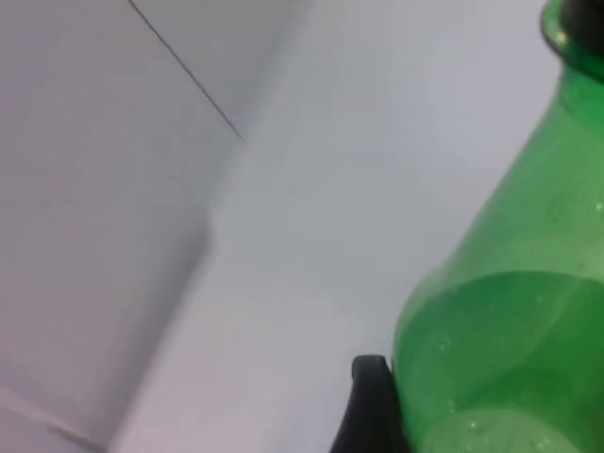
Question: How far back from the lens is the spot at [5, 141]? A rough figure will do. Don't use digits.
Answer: five hundred sixteen millimetres

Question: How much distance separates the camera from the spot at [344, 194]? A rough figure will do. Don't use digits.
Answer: six hundred thirty-three millimetres

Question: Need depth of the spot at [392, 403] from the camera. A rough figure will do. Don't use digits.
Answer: ninety-five millimetres

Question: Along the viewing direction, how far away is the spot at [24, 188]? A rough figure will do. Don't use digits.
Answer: five hundred thirty-two millimetres

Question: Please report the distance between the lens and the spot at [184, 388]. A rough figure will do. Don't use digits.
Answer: five hundred ninety-one millimetres

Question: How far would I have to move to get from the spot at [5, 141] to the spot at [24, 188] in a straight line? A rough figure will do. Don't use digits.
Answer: forty-four millimetres

